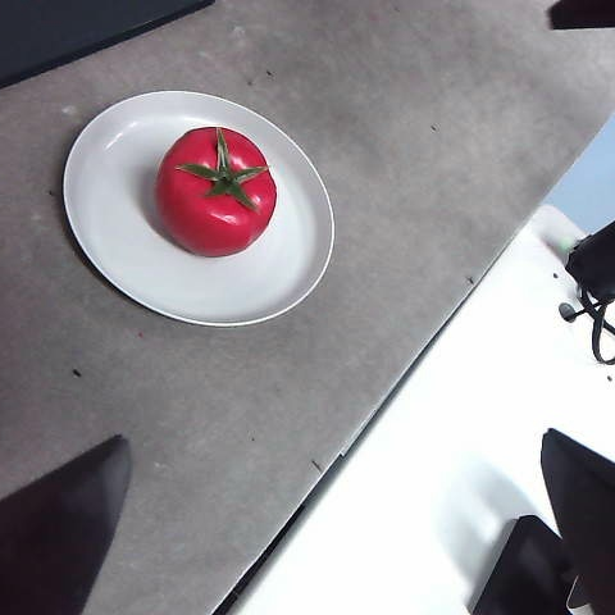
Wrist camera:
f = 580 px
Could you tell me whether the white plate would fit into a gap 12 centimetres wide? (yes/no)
no

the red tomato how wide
roughly 7.5 centimetres

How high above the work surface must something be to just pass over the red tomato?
roughly 7.4 centimetres

